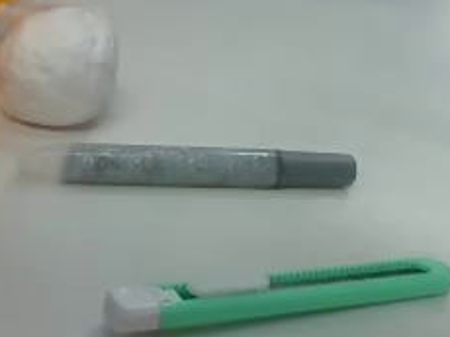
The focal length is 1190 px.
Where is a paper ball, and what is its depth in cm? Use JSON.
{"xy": [55, 63], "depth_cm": 45.0}
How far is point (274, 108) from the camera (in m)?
0.532
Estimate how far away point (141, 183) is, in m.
0.438
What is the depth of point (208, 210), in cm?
43.2
